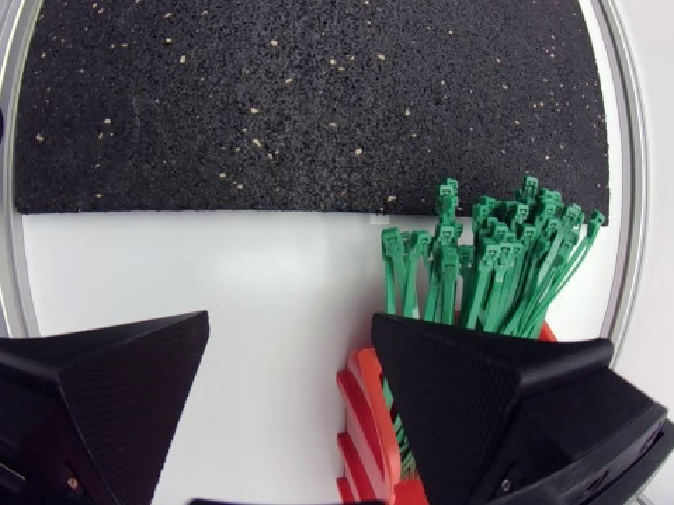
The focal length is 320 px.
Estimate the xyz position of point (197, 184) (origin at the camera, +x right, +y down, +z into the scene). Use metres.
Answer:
(-0.085, -0.042, 0.179)

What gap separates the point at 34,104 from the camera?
13.3 cm

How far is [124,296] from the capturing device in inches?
7.49

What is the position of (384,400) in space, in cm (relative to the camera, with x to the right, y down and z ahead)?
(2.6, 7.5, 15.0)

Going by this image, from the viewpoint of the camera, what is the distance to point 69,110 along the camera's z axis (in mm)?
144

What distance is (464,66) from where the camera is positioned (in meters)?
0.205

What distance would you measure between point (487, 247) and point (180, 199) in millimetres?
176

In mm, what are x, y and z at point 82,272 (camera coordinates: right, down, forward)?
(-184, 18, 179)

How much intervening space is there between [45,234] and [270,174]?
0.597 ft

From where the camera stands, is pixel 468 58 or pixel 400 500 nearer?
pixel 468 58

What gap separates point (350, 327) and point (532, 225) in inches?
5.80

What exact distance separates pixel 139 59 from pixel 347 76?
5.53 inches

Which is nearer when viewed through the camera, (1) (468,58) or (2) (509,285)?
(2) (509,285)

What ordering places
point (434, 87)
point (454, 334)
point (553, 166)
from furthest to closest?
point (553, 166) > point (434, 87) > point (454, 334)

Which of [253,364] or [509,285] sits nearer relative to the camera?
[509,285]

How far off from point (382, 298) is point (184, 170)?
0.541ft

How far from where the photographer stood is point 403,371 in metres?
0.091

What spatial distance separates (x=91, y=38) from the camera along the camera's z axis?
13.5 centimetres

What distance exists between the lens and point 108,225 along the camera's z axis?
0.178m

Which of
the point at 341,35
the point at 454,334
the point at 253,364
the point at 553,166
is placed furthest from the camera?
the point at 553,166

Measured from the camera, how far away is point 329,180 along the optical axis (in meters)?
0.198

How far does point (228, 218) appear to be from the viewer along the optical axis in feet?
0.649
